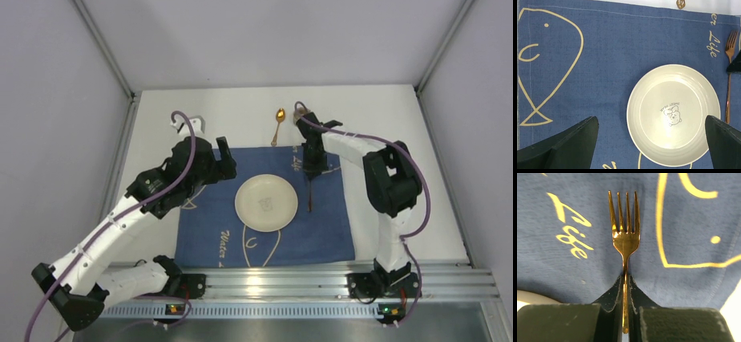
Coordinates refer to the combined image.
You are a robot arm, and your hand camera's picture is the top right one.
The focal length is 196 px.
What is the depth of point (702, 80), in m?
0.406
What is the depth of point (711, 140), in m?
0.134
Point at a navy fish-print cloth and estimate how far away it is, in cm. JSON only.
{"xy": [597, 76], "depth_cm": 36.6}
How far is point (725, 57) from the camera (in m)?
0.448
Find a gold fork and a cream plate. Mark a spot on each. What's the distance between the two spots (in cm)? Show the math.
Gold fork: at (729, 76), depth ≈ 44.7 cm
Cream plate: at (673, 115), depth ≈ 40.2 cm
Difference across the image ≈ 16.1 cm
Depth difference = 44.7 - 40.2 = 4.5 cm
Straight-line distance = √(difference across the image² + depth difference²) = √(16.1² + 4.5²) = 16.7 cm
